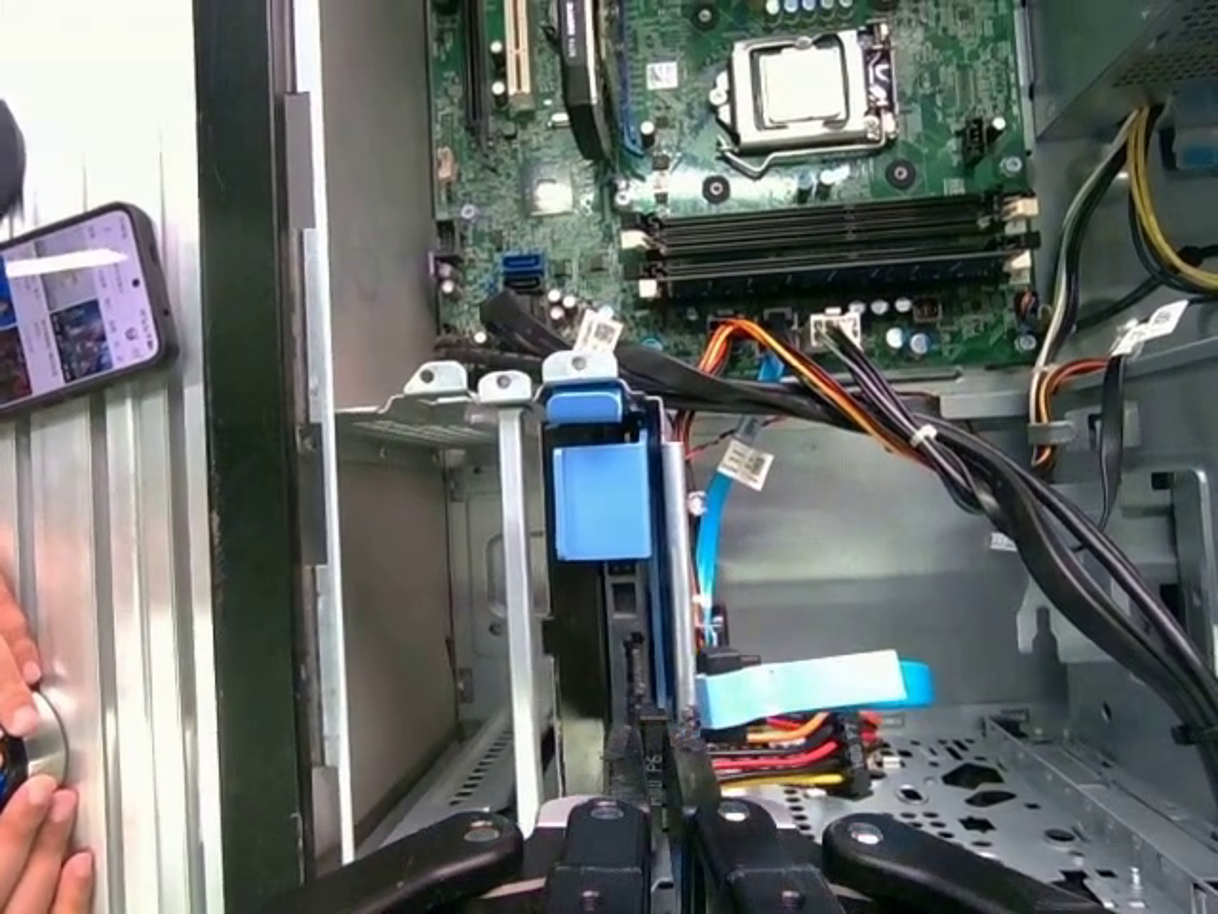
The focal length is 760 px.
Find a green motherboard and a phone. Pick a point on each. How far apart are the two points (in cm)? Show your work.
Green motherboard: at (518, 191), depth ≈ 32.0 cm
Phone: at (86, 322), depth ≈ 34.4 cm
Gap across the image ≈ 20.9 cm
Depth gap = 34.4 − 32.0 = 2.4 cm
Straight-line distance = √(gap across the image² + depth gap²) = √(20.9² + 2.4²) = 21.0 cm
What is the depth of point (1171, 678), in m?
0.19
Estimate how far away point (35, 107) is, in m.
0.36
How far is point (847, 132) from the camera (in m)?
0.30
